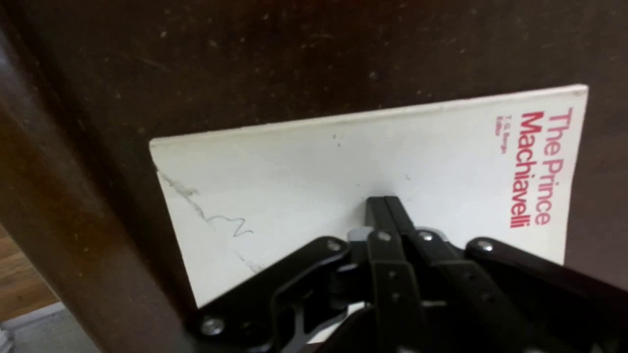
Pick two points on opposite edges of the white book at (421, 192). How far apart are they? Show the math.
Physical size ≈ 19.5 cm
Endpoints: (173, 224), (572, 173)
Size in pixels = √((572 − 173)² + (224 − 173)²) = 402 px
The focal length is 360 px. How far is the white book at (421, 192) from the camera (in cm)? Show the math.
Depth = focal length × physical size / size in pixels = 360 × 19.5 / 402 = 17.5 cm
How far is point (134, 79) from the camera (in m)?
0.151
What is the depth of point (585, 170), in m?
0.174
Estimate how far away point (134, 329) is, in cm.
17.3
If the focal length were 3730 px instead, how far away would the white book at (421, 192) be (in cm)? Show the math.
Depth = focal length × physical size / size in pixels = 3730 × 19.5 / 402 = 180.9 cm
